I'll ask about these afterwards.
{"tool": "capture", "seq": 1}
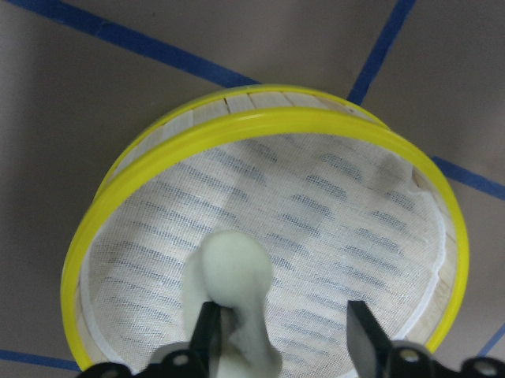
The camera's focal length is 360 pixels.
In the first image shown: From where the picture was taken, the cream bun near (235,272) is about 15.1 cm away.
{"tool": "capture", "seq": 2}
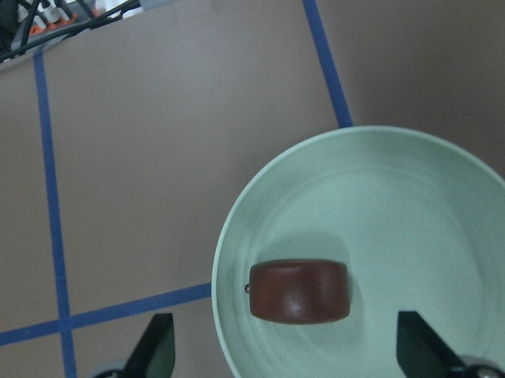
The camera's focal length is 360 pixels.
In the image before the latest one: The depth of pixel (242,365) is 15.0 cm.
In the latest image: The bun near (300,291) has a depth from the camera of 21.2 cm.
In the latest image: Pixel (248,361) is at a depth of 23.0 cm.
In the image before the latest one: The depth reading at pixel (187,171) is 19.4 cm.
